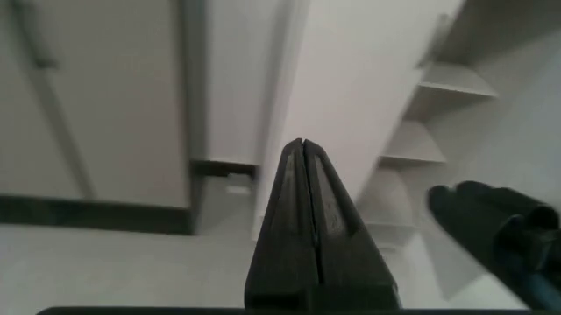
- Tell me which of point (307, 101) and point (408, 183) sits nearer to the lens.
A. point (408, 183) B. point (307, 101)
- B
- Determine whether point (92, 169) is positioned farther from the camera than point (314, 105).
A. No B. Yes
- B
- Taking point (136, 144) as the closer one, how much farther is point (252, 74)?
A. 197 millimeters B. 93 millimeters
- A
